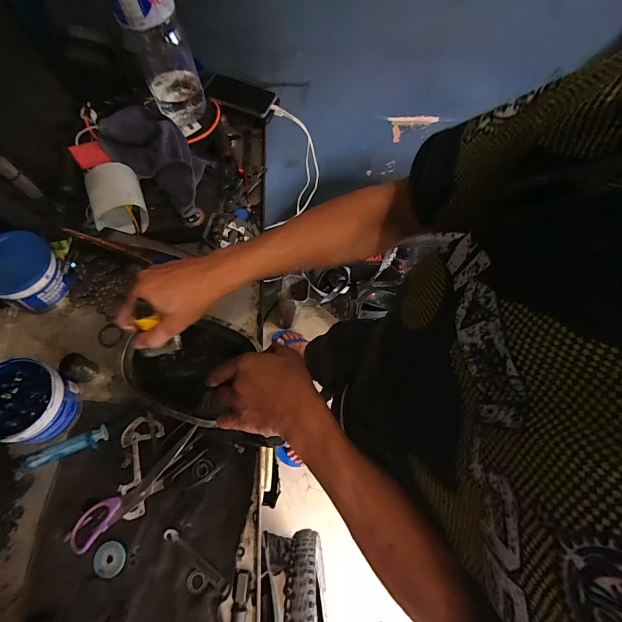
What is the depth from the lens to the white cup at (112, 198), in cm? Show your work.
Opposite edges: (117, 162), (117, 231)
True size across the view ≈ 11.5 cm
Apparent size = 231 - 162 = 69 px
Focal length ≈ 350 px
Distance = focal length * true size / apparent size = 350 * 11.5 / 69 = 58.3 cm
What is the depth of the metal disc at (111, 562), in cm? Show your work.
Opposite edges: (109, 540), (109, 579)
True size across the view ≈ 4.8 cm
Apparent size = 579 - 540 = 39 px
Distance = focal length * true size / apparent size = 350 * 4.8 / 39 = 43.1 cm
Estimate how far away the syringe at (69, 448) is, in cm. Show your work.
Opposite edges: (19, 468), (108, 432)
True size across the view ≈ 13.3 cm
Apparent size = sqrt((108 - 19)^2 + (468 - 432)^2) = 96 px
Distance = focal length * true size / apparent size = 350 * 13.3 / 96 = 48.5 cm
